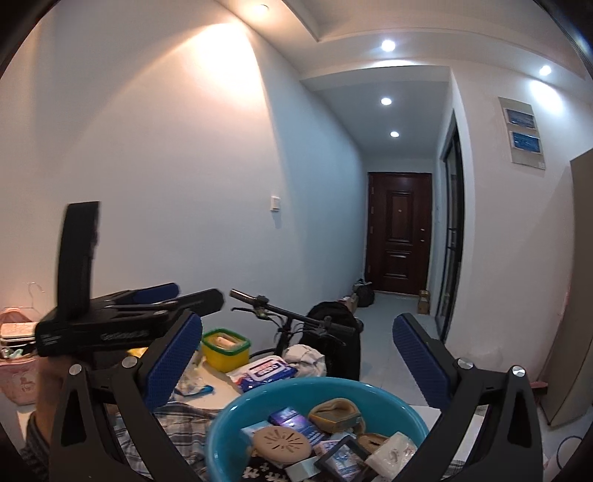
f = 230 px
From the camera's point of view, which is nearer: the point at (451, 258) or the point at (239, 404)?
the point at (239, 404)
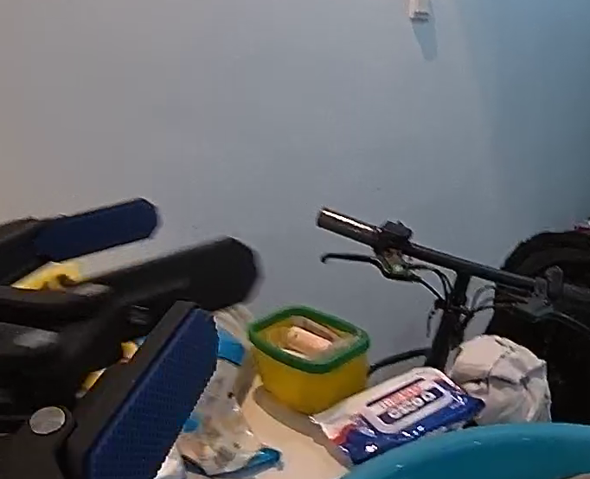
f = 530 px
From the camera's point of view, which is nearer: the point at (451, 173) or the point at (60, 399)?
the point at (60, 399)
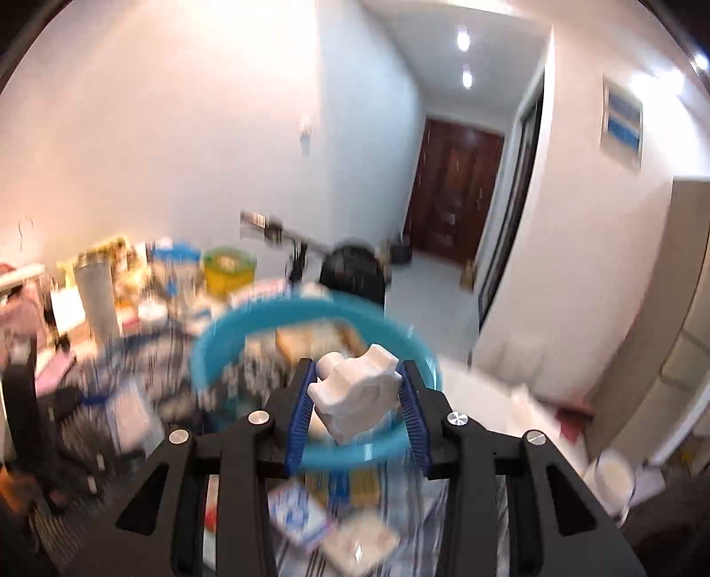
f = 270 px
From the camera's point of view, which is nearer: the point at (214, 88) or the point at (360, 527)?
the point at (360, 527)
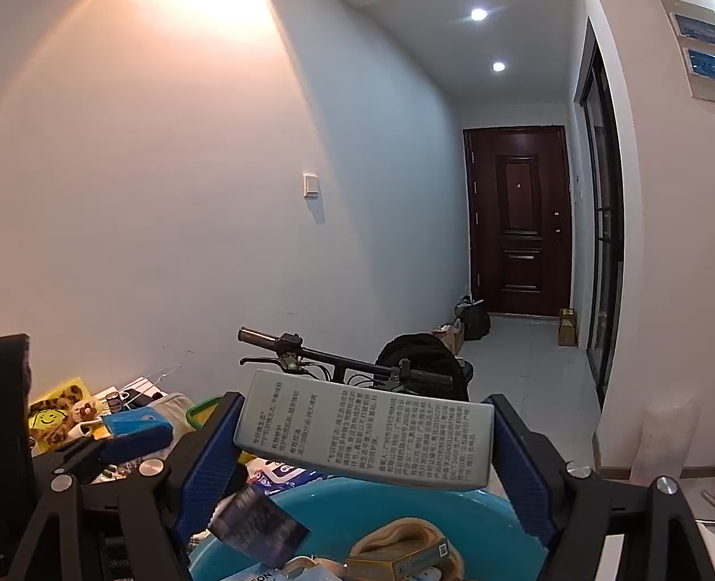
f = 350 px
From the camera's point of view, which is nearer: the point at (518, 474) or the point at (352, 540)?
the point at (518, 474)
